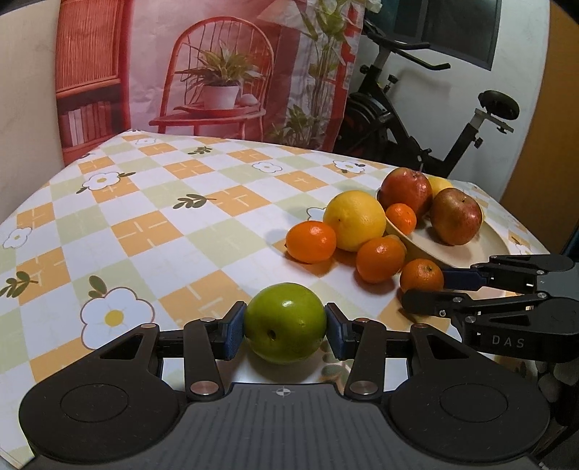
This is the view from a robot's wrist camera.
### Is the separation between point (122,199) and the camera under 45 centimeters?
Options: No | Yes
Yes

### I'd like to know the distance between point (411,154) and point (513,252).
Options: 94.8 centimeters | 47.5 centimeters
94.8 centimeters

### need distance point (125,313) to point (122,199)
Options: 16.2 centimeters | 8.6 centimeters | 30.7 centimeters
16.2 centimeters

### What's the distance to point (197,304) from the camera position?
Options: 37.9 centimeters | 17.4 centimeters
17.4 centimeters

